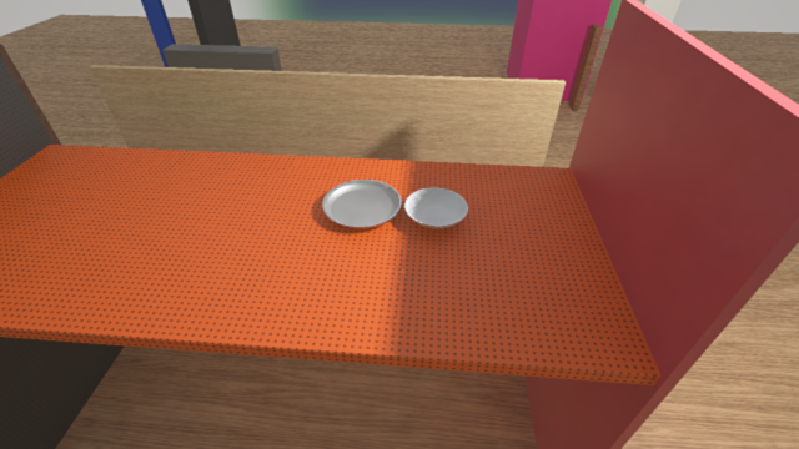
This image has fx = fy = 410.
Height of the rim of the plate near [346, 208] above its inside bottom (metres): 0.017
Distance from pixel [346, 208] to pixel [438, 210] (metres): 0.213
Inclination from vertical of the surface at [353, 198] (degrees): 90
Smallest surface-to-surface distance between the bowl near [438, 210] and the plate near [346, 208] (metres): 0.015
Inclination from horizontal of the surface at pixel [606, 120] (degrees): 90
